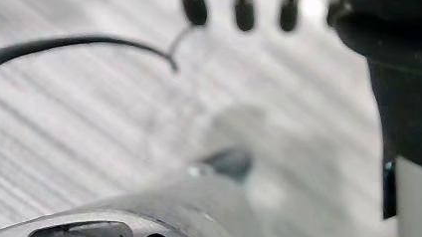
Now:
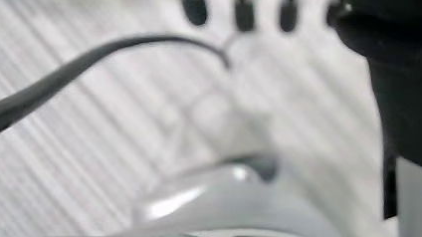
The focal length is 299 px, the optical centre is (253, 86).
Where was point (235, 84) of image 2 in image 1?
[190, 82]
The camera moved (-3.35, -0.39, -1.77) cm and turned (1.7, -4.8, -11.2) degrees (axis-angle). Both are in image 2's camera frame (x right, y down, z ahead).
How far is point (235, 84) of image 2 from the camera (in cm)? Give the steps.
Same point in image 1: (190, 82)
Lens distortion: small
With the camera's turn undone = (190, 82) rotated by (-1.7, 4.8, 11.2) degrees = (217, 81)
Parallax in x = 217 - 235 = -18 px
Pixels from centre = 217 - 253 = -36 px
Depth = (focal length · move right - pixels from centre · move ahead) / parallax = (299 · (-3.35) - (-36) · (-1.77)) / (-18) = (-1001.65 - 63.72) / (-18) = -1065.37 / (-18) = 59.2 cm
